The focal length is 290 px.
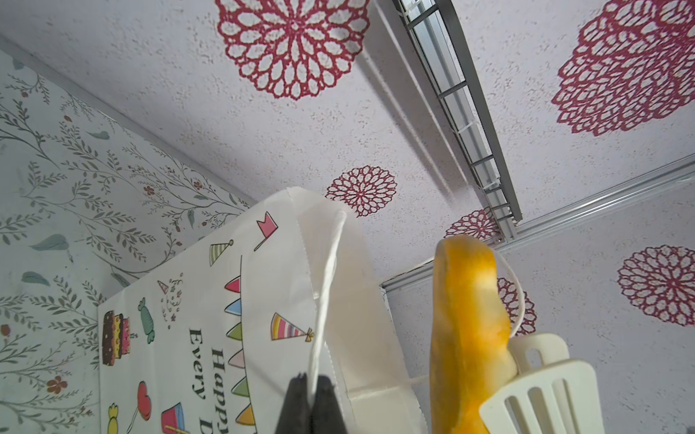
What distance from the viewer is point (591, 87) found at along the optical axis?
59.7 centimetres

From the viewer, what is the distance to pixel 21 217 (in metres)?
0.257

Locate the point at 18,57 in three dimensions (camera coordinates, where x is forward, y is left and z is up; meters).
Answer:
(0.319, 0.415, 0.190)

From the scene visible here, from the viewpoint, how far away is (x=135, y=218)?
14.26 inches

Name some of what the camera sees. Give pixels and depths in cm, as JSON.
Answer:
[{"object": "bag", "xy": [188, 329], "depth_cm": 19.5}, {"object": "loaf", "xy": [465, 352], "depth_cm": 14.5}]

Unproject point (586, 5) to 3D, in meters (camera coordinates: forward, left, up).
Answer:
(0.478, -0.337, 0.282)

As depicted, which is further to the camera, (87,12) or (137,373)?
(87,12)

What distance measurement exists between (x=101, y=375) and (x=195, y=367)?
0.555 feet

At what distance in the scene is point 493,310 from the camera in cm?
14.5

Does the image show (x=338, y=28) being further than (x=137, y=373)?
Yes

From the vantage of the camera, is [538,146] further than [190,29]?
Yes

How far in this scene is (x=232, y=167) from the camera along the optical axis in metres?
0.567

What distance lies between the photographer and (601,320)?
79.0cm

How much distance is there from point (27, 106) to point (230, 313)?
0.381 m

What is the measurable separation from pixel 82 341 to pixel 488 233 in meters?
1.006

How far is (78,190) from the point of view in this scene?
314 mm

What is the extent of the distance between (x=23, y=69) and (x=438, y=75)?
0.558m

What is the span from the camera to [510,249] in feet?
3.120
